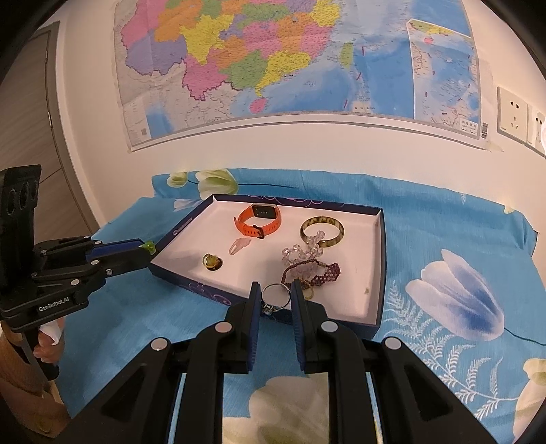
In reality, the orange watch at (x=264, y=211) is 0.069 metres wide.
